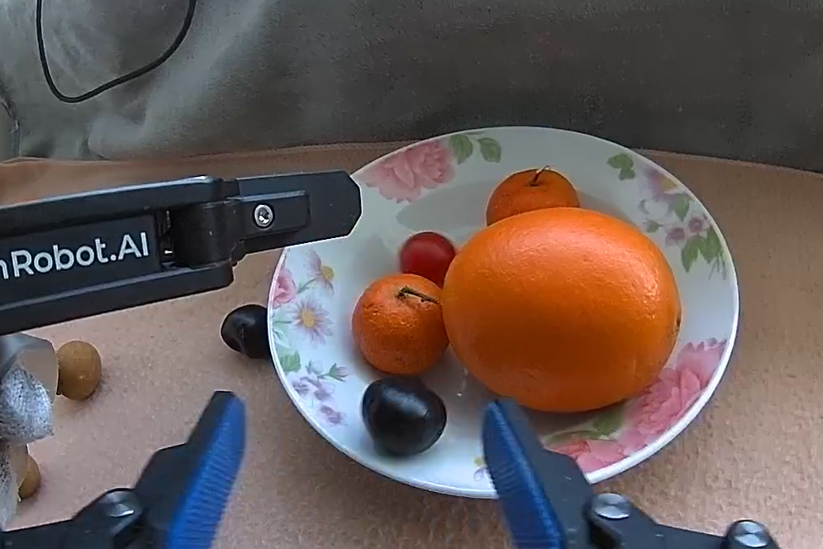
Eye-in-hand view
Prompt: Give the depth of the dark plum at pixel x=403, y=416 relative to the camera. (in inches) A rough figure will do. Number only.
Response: 6

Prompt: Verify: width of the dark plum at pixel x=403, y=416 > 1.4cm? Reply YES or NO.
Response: YES

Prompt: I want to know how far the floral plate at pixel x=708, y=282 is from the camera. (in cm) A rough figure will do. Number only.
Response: 15

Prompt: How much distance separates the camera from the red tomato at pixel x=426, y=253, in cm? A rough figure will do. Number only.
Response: 20

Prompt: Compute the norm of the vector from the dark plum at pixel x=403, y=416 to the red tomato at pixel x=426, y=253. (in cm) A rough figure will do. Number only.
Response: 8

